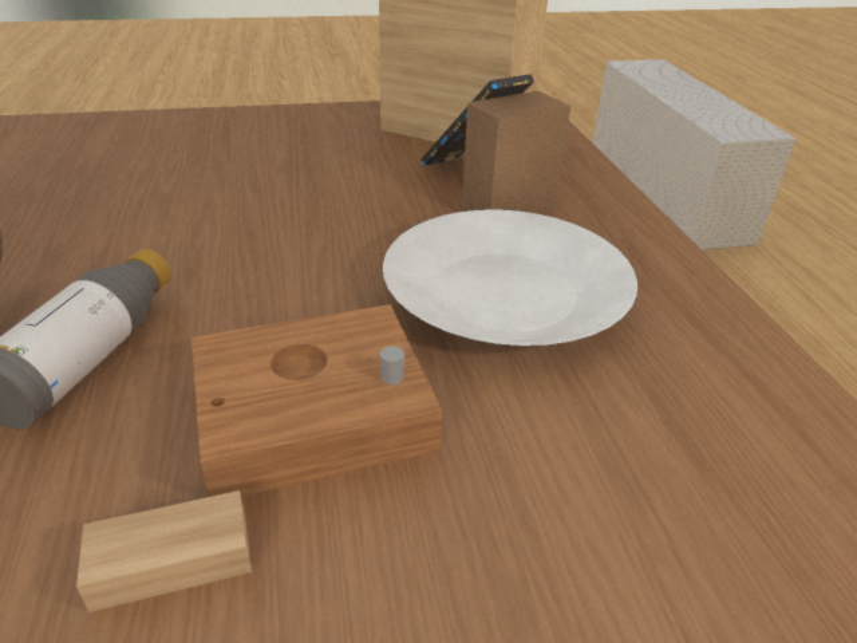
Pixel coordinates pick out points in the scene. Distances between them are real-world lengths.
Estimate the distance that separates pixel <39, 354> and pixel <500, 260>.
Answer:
33 centimetres
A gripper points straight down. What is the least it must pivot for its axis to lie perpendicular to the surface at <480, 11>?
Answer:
90°
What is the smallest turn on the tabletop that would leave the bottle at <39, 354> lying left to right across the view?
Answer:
74°
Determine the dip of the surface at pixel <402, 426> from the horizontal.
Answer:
89°
